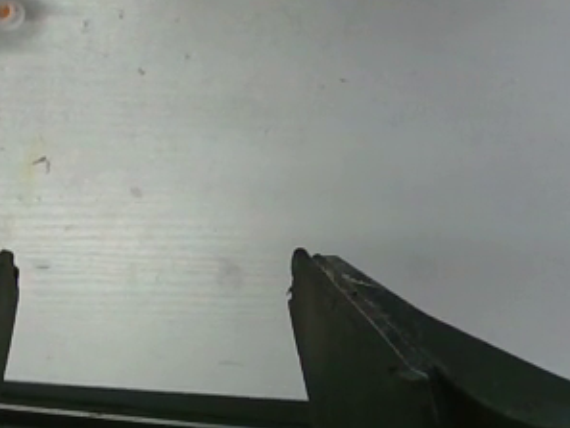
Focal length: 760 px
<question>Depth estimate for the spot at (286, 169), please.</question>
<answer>33.6 centimetres</answer>
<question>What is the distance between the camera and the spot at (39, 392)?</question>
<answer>35.5 centimetres</answer>
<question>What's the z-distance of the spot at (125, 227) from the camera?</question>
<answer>33.9 centimetres</answer>
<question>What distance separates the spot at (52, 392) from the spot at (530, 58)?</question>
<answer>26.0 centimetres</answer>
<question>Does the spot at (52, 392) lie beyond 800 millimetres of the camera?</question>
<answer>nope</answer>
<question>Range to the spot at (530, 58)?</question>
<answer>33.1 centimetres</answer>
